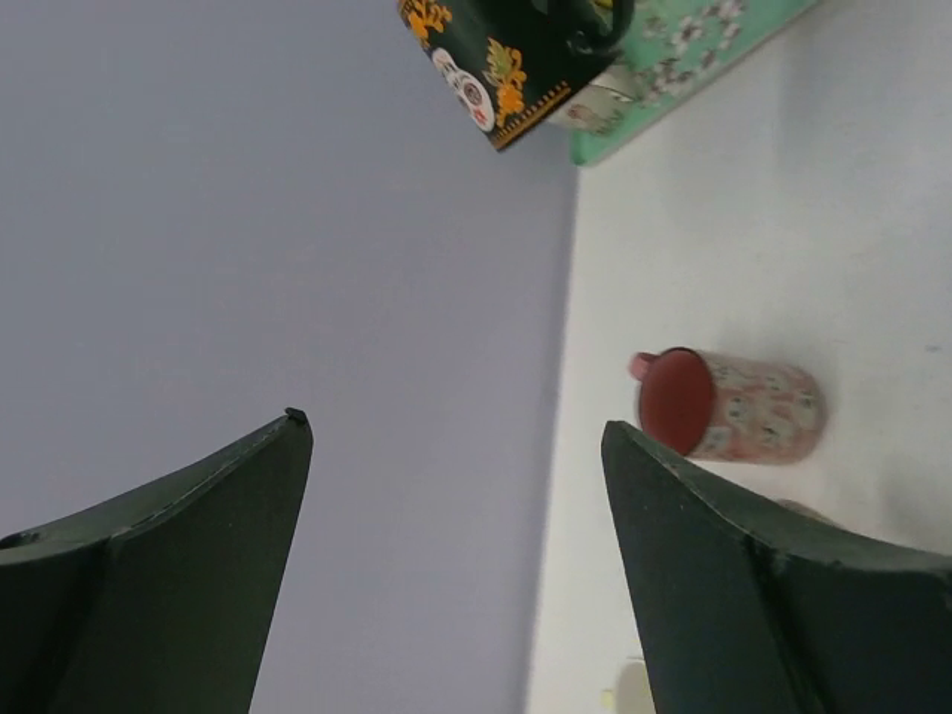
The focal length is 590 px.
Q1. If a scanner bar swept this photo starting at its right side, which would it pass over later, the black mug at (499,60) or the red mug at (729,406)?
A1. The black mug

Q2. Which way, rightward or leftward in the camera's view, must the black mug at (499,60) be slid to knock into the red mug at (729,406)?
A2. Rightward

